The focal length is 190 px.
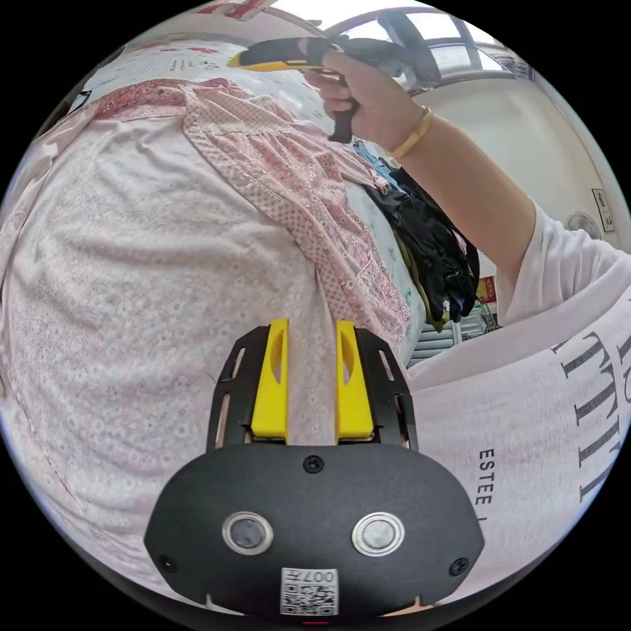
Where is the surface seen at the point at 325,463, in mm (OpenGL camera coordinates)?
(2, -42, -46)

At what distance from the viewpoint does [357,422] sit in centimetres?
6.5

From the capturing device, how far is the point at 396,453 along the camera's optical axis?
4.8 cm

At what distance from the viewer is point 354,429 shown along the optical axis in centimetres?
6.2

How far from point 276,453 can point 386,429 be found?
42 millimetres

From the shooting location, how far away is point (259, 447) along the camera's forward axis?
0.05 metres

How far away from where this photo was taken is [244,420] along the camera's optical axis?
6.2cm

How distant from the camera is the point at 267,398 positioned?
0.07 metres

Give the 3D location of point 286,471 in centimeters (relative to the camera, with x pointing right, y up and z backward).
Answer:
(-0.9, -4.4, -4.4)

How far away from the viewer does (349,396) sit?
0.07 metres

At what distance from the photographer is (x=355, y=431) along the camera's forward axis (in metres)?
0.06

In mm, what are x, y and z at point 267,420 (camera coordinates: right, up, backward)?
(-20, -38, -64)

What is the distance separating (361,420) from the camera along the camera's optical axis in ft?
0.21
